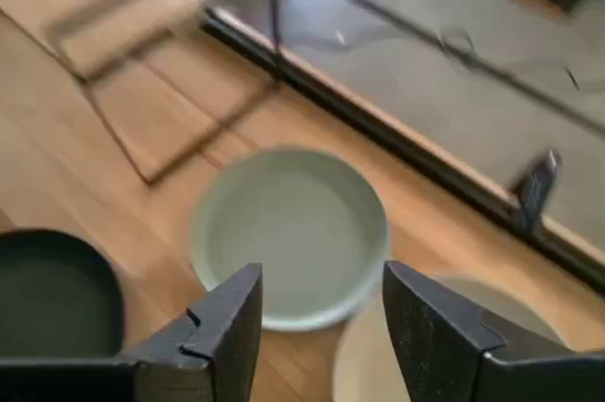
to get to the white plate near (373,374), which way does the gripper go and how far on each axis
[A] 0.06 m left, 0.18 m up, 0.15 m forward [B] 0.06 m left, 0.18 m down, 0.15 m forward [C] 0.06 m right, 0.18 m down, 0.15 m forward [D] 0.06 m right, 0.18 m up, 0.15 m forward
-> [C] 0.06 m right, 0.18 m down, 0.15 m forward
How far is the blue-grey plate near (290,233) from the end effector fingertips?
[A] 0.53 m [B] 0.26 m
-> [B] 0.26 m
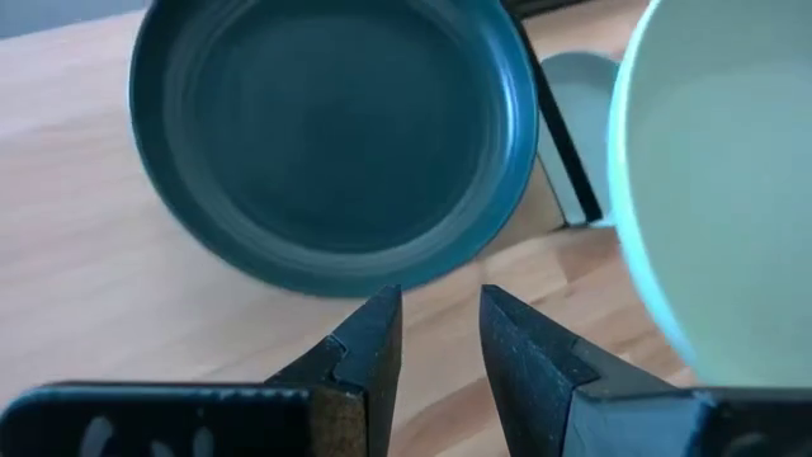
to get to the dark plate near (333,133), which way does the gripper go and how far on each axis
[A] 0.05 m right, 0.03 m up, 0.12 m forward [B] 0.05 m right, 0.03 m down, 0.12 m forward [C] 0.05 m left, 0.03 m up, 0.12 m forward [D] 0.05 m left, 0.03 m down, 0.12 m forward
-> [C] 0.05 m left, 0.03 m up, 0.12 m forward
